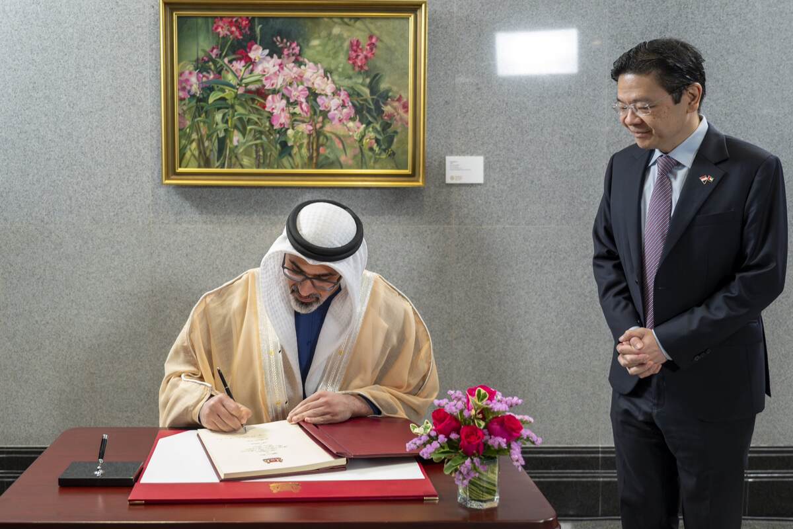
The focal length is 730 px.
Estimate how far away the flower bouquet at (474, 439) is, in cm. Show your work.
Endpoints: (412, 424), (493, 507)
True size: about 24.5 cm
Size in the image = sqrt((493 - 412)^2 + (507 - 424)^2) = 116 px
Depth = focal length * true size / size in the image = 730 * 24.5 / 116 = 154.2 cm
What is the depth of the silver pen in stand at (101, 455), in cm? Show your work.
Endpoints: (107, 433), (98, 476)
True size: about 10.5 cm
Size in the image = sqrt((107 - 98)^2 + (476 - 433)^2) = 44 px
Depth = focal length * true size / size in the image = 730 * 10.5 / 44 = 174.2 cm
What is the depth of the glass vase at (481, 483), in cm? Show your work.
Endpoints: (481, 461), (481, 509)
True size: about 10.3 cm
Size in the image = 509 - 461 = 48 px
Depth = focal length * true size / size in the image = 730 * 10.3 / 48 = 156.6 cm
